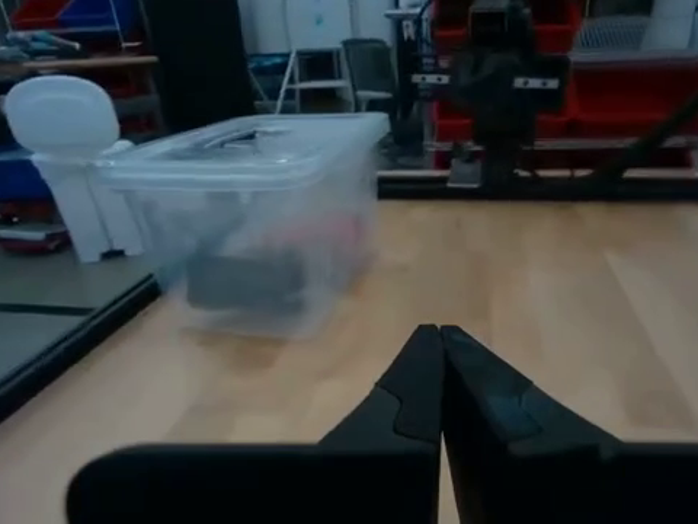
The surface at (x=245, y=219) from the surface at (x=19, y=373), distance, in millimetres?
Answer:
approximately 212 mm
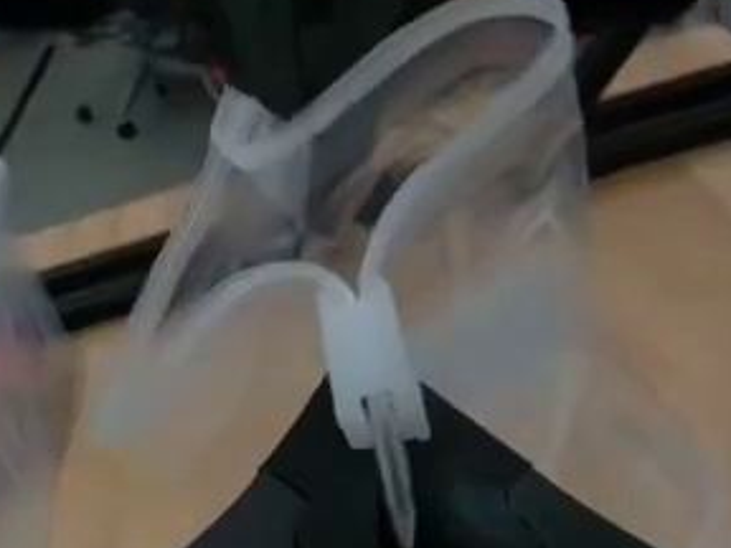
The surface at (x=72, y=130) from the surface at (x=681, y=465), distance, in millimetres?
Answer:
approximately 3138 mm
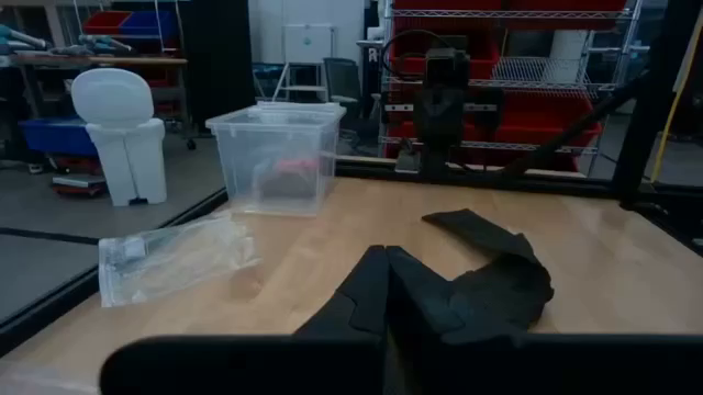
The surface at (x=81, y=124) from the surface at (x=140, y=322), distance, in millimetres?
Answer:
approximately 2731 mm
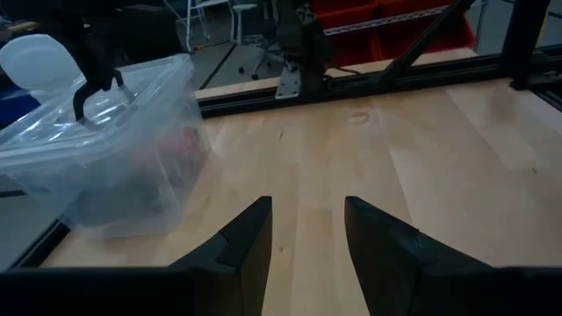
The surface at (x=332, y=248) from the surface at (x=457, y=226), distance, in millimetres?
Answer:
approximately 134 mm
